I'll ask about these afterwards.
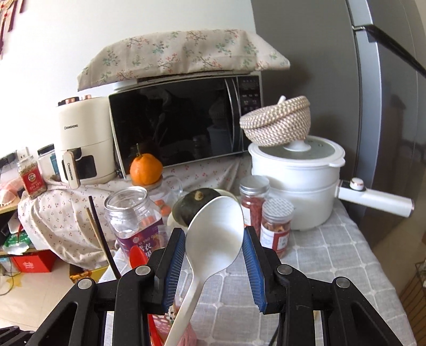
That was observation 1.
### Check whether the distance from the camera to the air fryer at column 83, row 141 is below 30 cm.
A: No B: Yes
A

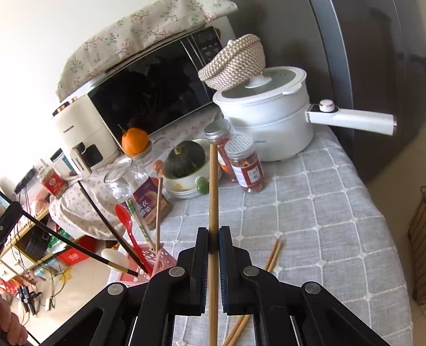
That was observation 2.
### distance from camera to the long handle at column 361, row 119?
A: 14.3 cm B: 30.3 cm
B

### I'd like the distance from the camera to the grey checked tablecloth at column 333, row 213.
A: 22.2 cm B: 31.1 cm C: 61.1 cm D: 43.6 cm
B

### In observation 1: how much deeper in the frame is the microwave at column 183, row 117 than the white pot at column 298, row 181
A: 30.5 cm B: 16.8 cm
B

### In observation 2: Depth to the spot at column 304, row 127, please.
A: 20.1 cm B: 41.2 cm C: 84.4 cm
B

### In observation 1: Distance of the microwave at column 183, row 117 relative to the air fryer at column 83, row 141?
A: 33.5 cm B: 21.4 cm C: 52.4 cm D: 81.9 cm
A

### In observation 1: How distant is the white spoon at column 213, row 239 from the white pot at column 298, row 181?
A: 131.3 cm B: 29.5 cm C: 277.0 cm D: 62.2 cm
B

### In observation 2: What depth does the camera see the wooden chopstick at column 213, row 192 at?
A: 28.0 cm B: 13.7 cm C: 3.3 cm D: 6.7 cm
B

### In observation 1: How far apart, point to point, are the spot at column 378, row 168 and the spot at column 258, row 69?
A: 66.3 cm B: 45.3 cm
B

